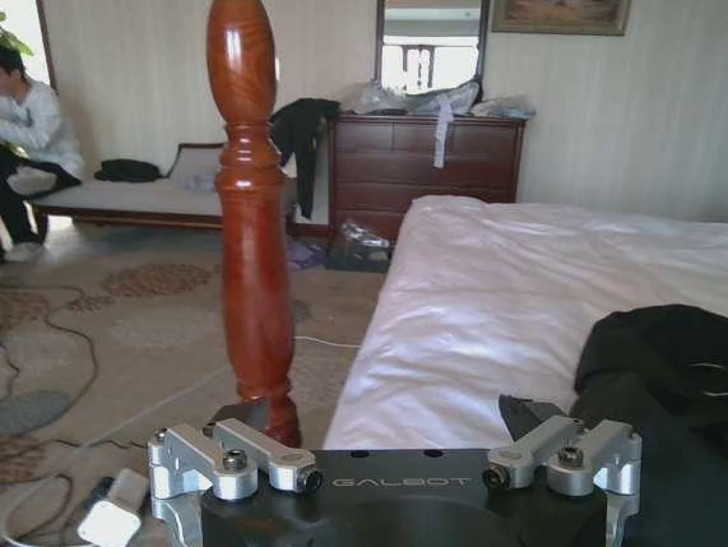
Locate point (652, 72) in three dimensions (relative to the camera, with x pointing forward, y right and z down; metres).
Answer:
(3.220, 1.826, -1.275)

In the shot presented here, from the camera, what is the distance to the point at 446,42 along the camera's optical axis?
326.8cm

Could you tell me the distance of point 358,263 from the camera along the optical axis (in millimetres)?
3000

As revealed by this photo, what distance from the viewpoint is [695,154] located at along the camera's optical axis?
10.916ft

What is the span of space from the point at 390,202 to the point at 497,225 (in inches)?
72.12

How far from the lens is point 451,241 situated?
1.19 metres

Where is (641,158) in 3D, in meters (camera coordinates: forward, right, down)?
(3.375, 1.854, -0.764)

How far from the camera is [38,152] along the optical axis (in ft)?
9.96

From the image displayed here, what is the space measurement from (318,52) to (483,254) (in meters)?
2.83

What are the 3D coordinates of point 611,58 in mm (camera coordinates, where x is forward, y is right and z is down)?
(3224, 1568, -1365)

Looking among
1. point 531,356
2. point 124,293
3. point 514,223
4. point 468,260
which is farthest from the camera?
point 124,293

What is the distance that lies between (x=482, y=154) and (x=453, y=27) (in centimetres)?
89.2

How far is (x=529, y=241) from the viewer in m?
1.21

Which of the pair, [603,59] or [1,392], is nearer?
[1,392]

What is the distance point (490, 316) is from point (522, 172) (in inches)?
118.71

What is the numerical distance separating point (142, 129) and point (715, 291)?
381.1 cm

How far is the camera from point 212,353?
1950 millimetres

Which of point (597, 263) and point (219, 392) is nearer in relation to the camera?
point (597, 263)

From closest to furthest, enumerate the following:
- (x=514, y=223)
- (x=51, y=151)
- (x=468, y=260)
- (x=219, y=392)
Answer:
(x=468, y=260)
(x=514, y=223)
(x=219, y=392)
(x=51, y=151)

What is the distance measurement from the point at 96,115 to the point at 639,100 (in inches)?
149.85

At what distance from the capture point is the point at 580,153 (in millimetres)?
3416

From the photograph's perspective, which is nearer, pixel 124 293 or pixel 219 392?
pixel 219 392

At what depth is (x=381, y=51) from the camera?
10.896 ft
